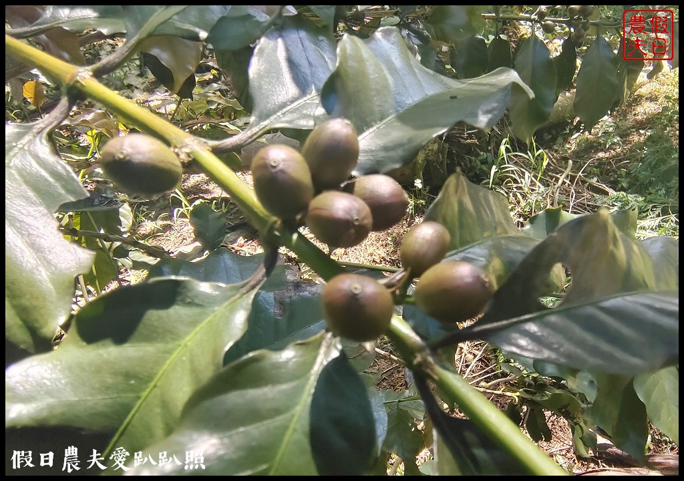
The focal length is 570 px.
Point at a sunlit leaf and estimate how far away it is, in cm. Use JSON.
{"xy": [131, 360], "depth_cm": 10.9}
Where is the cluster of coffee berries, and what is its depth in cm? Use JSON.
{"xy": [326, 187], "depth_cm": 11.5}
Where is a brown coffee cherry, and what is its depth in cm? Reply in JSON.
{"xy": [141, 165], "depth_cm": 10.9}
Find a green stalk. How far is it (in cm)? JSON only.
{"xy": [292, 243], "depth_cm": 11.3}
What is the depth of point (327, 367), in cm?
10.9
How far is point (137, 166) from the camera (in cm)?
10.9
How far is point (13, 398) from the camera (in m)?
0.10
